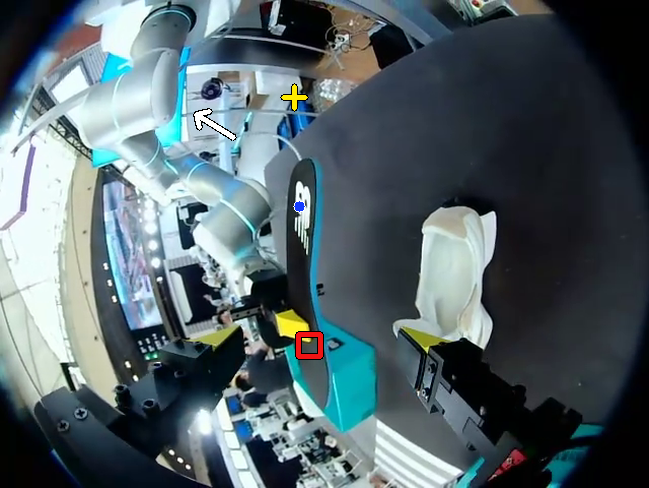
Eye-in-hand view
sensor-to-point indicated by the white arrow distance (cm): 99.0
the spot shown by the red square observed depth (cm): 20.3
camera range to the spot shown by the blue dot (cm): 18.1
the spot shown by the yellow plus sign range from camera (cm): 168.5
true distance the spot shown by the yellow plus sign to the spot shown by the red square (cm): 215.9
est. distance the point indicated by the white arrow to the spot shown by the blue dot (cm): 139.3
